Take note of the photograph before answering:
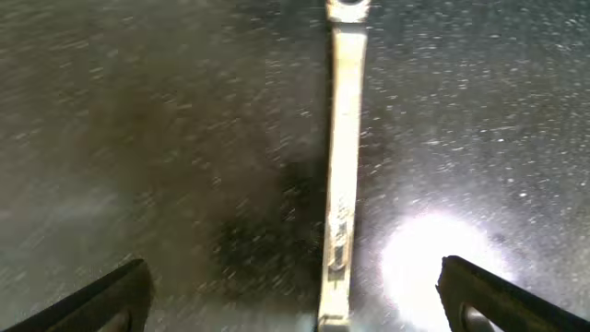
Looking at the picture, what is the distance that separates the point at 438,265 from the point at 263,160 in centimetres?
10.2

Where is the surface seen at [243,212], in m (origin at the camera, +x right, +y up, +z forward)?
(-0.023, -0.023, 0.154)

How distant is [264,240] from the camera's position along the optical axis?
0.15 m

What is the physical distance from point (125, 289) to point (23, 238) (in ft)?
0.40

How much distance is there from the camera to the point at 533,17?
0.15 m

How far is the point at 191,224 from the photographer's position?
155 millimetres

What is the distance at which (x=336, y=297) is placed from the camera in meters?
0.14

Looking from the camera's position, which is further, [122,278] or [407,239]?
[407,239]

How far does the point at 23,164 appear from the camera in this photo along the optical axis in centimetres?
16.3

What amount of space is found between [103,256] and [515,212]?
0.700 ft

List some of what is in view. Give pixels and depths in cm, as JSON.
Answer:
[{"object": "wrench", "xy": [343, 166], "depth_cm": 14.7}]

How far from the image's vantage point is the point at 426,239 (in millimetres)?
148

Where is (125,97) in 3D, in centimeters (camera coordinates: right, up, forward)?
(-8.9, 3.8, 16.1)

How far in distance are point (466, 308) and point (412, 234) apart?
0.232 feet

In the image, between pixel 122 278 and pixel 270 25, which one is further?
pixel 270 25

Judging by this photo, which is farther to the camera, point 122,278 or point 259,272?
point 259,272

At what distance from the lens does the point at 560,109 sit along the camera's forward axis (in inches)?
5.90

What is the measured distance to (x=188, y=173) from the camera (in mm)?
157
